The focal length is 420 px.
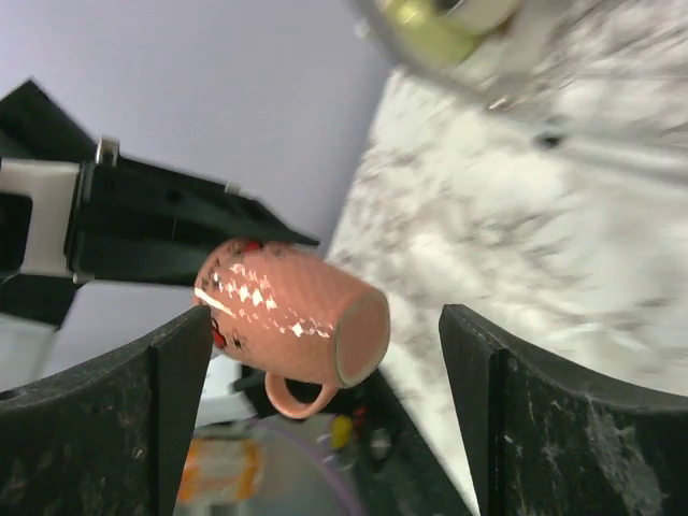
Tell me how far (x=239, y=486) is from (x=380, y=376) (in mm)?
475

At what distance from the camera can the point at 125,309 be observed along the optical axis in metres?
0.684

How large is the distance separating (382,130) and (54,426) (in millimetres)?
591

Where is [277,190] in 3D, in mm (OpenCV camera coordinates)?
(-110, -112, 687)

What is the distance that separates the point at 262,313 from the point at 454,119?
1.141ft

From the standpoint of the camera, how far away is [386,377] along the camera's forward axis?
47.2cm

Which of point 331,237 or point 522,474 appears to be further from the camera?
point 331,237

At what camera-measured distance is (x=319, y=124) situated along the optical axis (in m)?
0.666

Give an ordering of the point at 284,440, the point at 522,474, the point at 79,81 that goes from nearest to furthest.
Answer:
the point at 522,474 → the point at 79,81 → the point at 284,440

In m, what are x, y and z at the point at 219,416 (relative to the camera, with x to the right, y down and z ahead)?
(-0.135, 0.167, 0.449)

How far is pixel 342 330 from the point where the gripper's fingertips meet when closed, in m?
0.034

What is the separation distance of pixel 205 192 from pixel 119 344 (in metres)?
0.571

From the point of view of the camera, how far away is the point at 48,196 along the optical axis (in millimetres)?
210

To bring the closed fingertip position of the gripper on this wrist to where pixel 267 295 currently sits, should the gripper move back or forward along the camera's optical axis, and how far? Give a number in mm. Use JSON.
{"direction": "forward", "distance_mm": 45}

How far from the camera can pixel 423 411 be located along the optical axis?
0.405m

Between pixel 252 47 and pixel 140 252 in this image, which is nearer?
pixel 140 252

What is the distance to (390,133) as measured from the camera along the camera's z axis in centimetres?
58.4

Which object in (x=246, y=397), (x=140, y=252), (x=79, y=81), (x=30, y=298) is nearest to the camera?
(x=140, y=252)

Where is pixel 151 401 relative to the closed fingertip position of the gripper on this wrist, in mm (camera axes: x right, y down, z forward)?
(-39, 15, -49)

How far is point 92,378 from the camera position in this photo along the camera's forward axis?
84mm

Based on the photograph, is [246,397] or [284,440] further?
[284,440]

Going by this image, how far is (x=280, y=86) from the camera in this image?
628mm

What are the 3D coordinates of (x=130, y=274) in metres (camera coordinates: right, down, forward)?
(-0.116, 0.008, 0.226)

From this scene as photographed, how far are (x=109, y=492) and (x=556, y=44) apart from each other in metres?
0.402

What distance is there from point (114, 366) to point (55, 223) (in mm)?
162

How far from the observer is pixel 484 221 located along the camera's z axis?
37.8cm

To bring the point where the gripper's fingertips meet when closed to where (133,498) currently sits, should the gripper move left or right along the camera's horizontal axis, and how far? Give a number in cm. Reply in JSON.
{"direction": "left", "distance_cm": 4.0}
